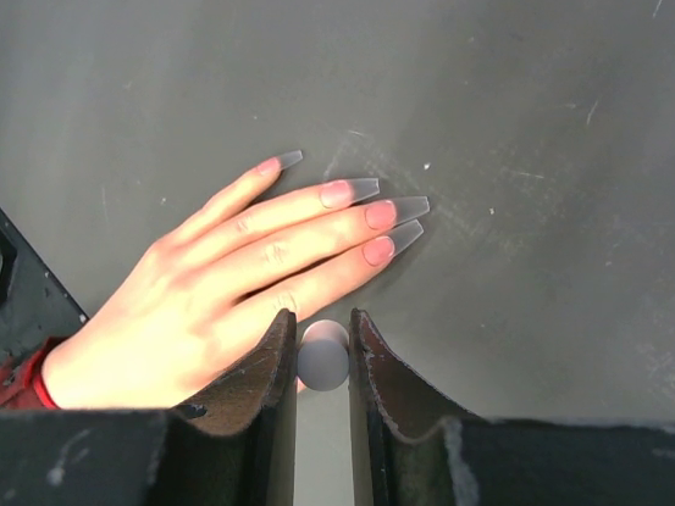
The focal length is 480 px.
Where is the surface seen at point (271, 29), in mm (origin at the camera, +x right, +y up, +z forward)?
(-28, 94, 202)

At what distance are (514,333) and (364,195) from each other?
0.239 feet

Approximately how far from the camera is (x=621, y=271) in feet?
0.47

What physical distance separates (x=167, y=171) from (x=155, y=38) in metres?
0.07

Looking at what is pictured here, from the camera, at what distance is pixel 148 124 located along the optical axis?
24.7 cm

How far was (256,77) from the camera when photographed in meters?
0.21

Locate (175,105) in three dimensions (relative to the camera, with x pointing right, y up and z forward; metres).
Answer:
(-0.080, 0.073, 0.235)

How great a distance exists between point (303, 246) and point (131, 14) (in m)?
0.17

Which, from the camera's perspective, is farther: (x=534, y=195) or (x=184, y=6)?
(x=184, y=6)

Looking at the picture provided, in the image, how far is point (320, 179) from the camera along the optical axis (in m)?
0.20

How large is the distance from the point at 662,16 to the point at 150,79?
217mm

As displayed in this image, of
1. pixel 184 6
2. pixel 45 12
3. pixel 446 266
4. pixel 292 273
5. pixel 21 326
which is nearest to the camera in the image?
pixel 446 266

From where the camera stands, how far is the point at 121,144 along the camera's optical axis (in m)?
0.26

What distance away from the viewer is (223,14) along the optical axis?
8.44 inches

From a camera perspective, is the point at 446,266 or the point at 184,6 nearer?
the point at 446,266

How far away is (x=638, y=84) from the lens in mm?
137

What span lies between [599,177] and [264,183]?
0.409ft

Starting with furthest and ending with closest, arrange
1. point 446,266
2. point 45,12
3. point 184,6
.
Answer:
point 45,12 → point 184,6 → point 446,266

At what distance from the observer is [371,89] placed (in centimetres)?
18.1

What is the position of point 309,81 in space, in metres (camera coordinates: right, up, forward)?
(-0.011, 0.070, 0.195)

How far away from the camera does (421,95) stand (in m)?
0.17

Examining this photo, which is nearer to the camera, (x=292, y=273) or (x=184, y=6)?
(x=292, y=273)

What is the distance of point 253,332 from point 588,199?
0.424ft
